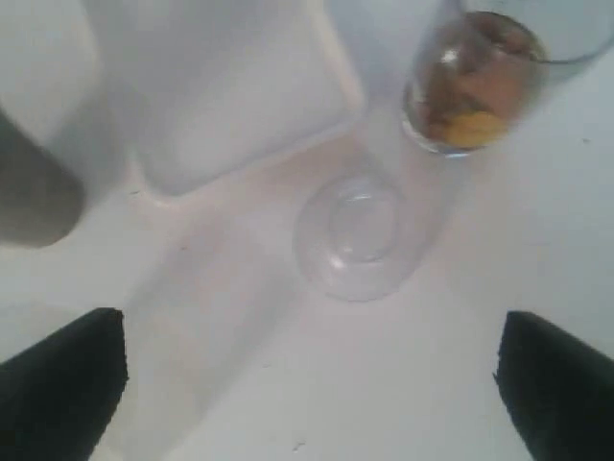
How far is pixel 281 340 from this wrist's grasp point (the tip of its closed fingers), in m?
0.212

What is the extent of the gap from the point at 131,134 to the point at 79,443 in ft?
0.959

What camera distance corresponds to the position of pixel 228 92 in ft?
1.203

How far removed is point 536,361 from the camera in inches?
4.03

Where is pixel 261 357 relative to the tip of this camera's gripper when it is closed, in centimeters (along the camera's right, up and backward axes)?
(-3.2, -6.9, -20.1)

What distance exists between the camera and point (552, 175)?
0.350 m

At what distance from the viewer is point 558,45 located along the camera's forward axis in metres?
0.270

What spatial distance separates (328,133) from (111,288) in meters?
0.192

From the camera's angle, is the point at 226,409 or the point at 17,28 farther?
the point at 17,28

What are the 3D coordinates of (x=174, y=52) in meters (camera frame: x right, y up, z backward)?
(-0.104, 0.124, -0.375)

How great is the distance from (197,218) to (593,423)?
293 millimetres

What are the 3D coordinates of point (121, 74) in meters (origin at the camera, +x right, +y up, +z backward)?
(-0.143, 0.105, -0.370)

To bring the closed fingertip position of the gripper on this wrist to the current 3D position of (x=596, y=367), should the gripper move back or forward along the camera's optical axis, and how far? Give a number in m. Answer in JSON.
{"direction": "back", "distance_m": 0.032}

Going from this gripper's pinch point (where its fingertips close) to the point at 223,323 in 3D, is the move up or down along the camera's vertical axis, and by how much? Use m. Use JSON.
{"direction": "down", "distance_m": 0.047}

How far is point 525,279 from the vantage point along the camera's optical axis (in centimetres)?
33.3

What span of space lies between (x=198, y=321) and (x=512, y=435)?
22.0 centimetres

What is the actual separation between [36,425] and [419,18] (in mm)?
380

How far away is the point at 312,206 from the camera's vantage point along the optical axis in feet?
1.130

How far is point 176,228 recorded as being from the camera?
34.3cm

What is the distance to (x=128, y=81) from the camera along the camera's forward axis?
368mm

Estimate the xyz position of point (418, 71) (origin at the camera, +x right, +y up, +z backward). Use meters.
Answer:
(0.072, 0.087, -0.301)

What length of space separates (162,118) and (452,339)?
0.264m

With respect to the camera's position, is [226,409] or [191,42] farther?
[191,42]

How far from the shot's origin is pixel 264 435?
0.309 meters

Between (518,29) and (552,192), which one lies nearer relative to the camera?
(518,29)
